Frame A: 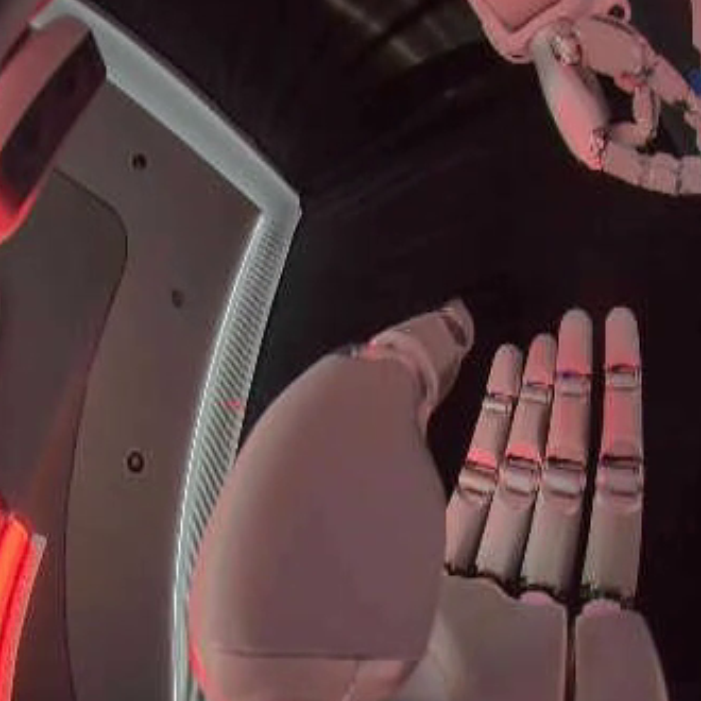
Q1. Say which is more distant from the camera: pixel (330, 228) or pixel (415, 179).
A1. pixel (330, 228)

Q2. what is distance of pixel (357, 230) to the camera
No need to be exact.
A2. 1.2 m

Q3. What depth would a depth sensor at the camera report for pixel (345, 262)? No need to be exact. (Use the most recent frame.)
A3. 1.2 m

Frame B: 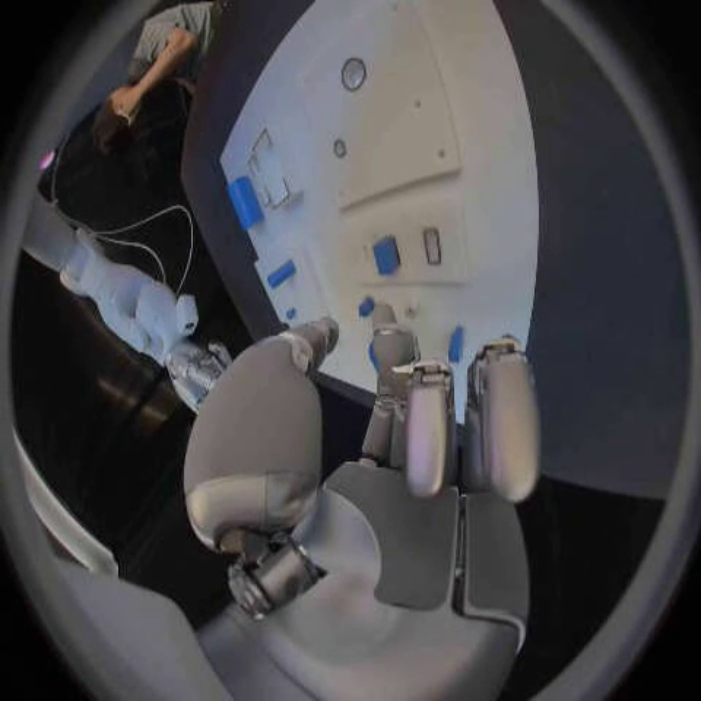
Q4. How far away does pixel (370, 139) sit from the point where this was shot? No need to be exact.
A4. 0.1 m

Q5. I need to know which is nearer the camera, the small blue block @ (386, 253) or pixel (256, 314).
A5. the small blue block @ (386, 253)

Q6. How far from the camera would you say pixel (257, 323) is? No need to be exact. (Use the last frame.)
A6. 0.5 m

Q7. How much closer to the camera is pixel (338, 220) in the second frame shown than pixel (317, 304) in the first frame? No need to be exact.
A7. 1.1 m

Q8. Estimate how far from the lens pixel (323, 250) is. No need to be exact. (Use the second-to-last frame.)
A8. 1.4 m

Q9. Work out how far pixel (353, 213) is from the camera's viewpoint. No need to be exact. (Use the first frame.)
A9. 1.3 m

